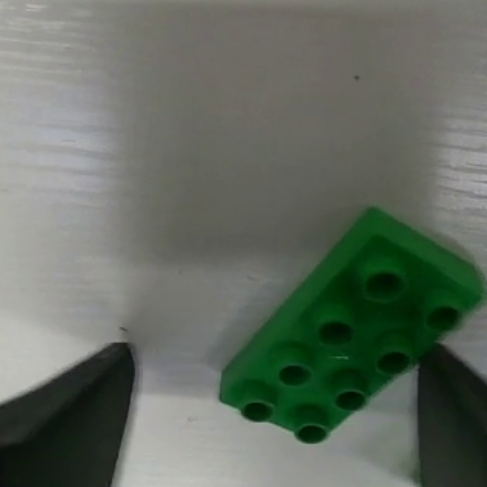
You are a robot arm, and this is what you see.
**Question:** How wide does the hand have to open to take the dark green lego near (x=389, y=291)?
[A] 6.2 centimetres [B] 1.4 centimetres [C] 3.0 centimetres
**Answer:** [C] 3.0 centimetres

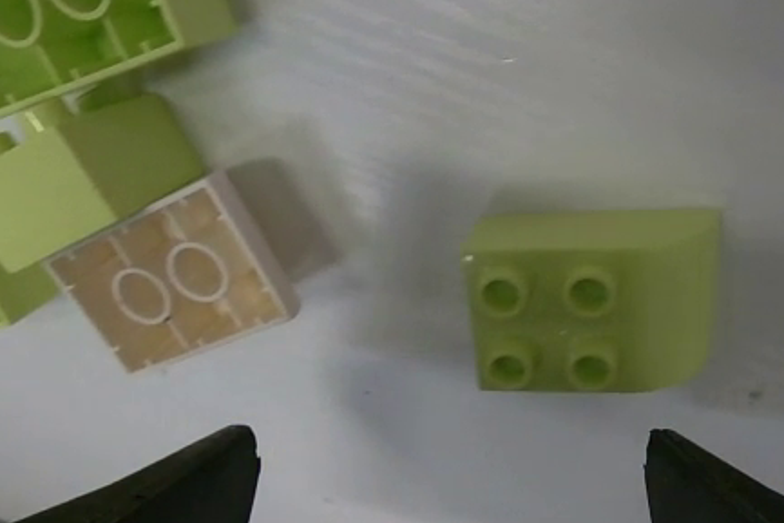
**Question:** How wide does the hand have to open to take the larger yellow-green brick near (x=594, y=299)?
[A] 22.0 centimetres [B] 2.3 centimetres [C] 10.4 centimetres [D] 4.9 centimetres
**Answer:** [D] 4.9 centimetres

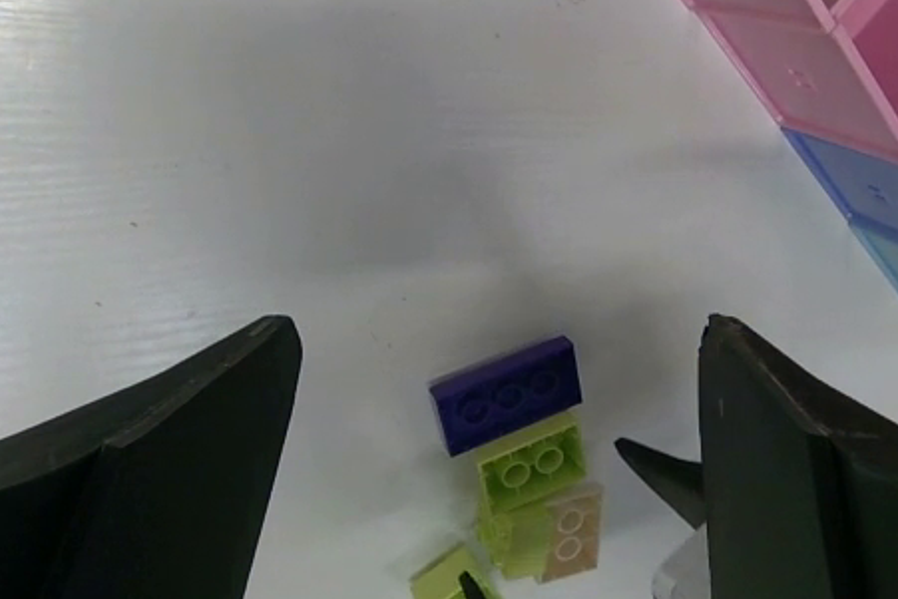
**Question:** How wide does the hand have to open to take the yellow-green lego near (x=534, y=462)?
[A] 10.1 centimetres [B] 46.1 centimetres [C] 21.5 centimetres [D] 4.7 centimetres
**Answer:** [D] 4.7 centimetres

